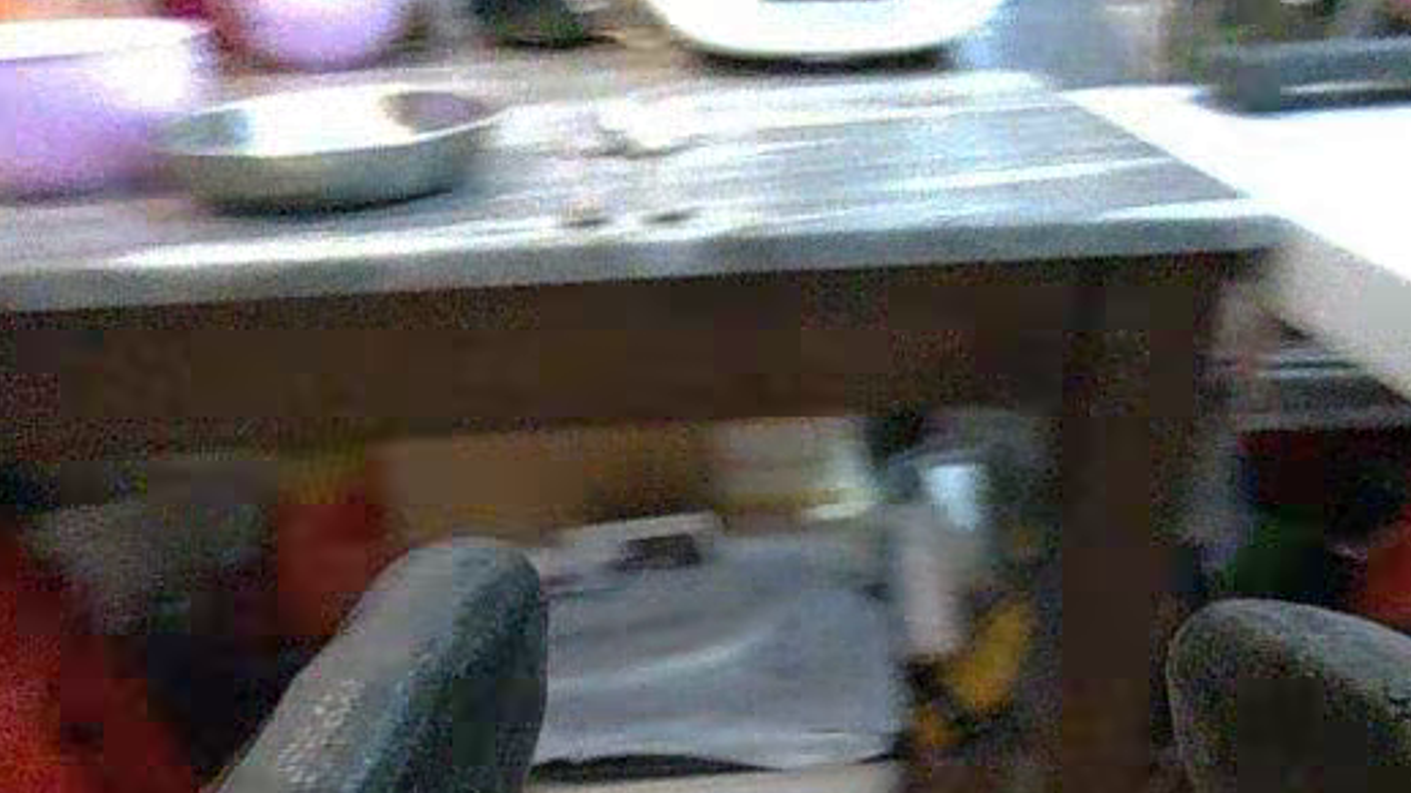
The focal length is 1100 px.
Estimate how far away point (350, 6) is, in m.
0.81
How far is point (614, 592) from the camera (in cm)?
99.3
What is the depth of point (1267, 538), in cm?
91.9
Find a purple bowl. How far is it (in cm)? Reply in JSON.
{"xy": [320, 17], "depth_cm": 80.9}
